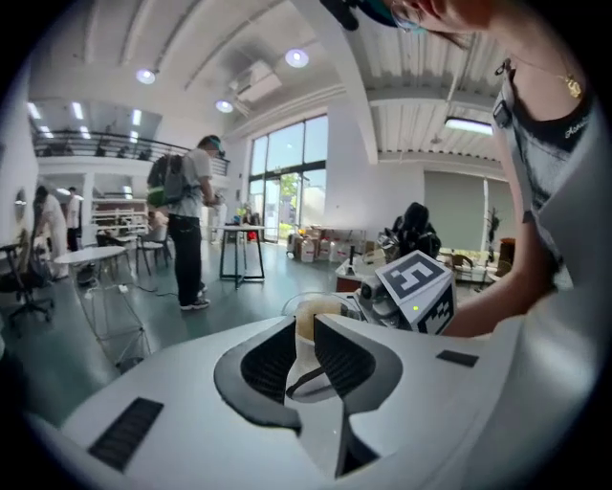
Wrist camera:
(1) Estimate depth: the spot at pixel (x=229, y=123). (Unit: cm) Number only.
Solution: 510.0
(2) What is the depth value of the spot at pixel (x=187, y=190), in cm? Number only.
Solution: 95.5
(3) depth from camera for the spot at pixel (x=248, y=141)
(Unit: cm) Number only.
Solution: 514.0
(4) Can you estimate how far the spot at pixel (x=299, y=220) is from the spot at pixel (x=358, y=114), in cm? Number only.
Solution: 337.1
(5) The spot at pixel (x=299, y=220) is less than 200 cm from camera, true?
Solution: no
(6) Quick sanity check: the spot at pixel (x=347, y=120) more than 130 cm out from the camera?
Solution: yes
